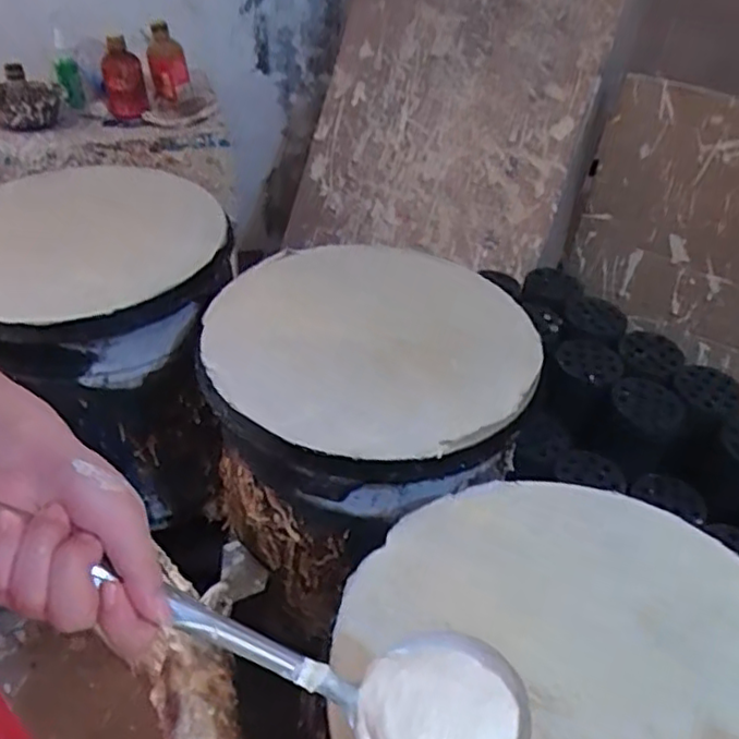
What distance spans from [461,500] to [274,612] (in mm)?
399

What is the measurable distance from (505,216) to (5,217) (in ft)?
2.84

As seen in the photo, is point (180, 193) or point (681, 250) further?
point (681, 250)

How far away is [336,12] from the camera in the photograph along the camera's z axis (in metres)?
1.76

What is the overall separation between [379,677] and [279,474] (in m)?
0.35

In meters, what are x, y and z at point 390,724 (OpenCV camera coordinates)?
(0.011, 0.192, 0.379)

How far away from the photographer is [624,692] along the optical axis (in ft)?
1.69

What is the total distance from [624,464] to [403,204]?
2.464 ft

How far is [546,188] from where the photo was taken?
4.334ft

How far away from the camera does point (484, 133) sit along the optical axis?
4.789ft

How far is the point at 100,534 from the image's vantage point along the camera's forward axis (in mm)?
332

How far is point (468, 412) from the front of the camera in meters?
0.72

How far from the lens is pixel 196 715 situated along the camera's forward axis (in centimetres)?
56.0

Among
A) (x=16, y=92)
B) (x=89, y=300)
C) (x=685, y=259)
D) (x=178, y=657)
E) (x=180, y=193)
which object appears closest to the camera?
(x=178, y=657)

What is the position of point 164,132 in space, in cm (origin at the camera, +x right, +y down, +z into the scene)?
(-36.3, -41.9, 123.9)

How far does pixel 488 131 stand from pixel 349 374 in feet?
3.01

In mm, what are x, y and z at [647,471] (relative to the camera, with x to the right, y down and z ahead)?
(395, 145, 997)

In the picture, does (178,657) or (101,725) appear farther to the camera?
(101,725)

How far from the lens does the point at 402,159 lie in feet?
4.95

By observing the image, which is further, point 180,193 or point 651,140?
point 651,140

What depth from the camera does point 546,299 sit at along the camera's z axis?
1149 millimetres

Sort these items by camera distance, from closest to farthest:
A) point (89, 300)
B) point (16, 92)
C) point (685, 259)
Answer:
point (89, 300) → point (16, 92) → point (685, 259)

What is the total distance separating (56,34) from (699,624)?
1.40m
